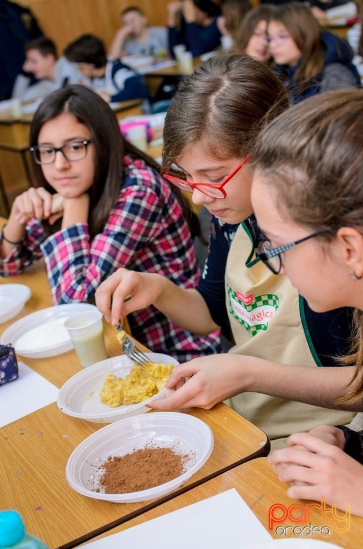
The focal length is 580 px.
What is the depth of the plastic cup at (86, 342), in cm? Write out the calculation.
Edge pixels: (79, 313), (99, 362)
Actual size ≈ 12.6 cm
Apparent size = √((99 - 79)² + (362 - 313)²) = 53 px
Depth = focal length · actual size / apparent size = 580 · 12.6 / 53 = 137.9 cm
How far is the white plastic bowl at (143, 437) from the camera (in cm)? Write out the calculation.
Edge pixels: (66, 479), (213, 437)
Actual size ≈ 28.3 cm
Apparent size = √((213 - 66)² + (479 - 437)²) = 153 px
Depth = focal length · actual size / apparent size = 580 · 28.3 / 153 = 107.3 cm
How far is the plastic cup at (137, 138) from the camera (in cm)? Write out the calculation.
Edge pixels: (141, 124), (141, 150)
Actual size ≈ 14.1 cm
Apparent size = 150 - 124 = 26 px
Depth = focal length · actual size / apparent size = 580 · 14.1 / 26 = 314.5 cm
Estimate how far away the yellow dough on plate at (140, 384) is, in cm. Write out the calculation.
Edge pixels: (100, 391), (169, 378)
Actual size ≈ 14.9 cm
Apparent size = √((169 - 100)² + (391 - 378)²) = 70 px
Depth = focal length · actual size / apparent size = 580 · 14.9 / 70 = 123.5 cm
